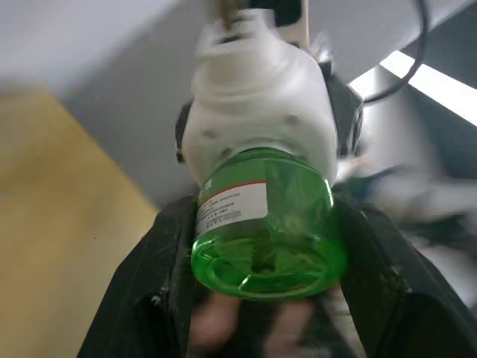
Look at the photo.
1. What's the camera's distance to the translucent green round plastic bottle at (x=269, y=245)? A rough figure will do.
That's 7 centimetres.
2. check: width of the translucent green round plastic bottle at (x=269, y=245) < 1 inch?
No
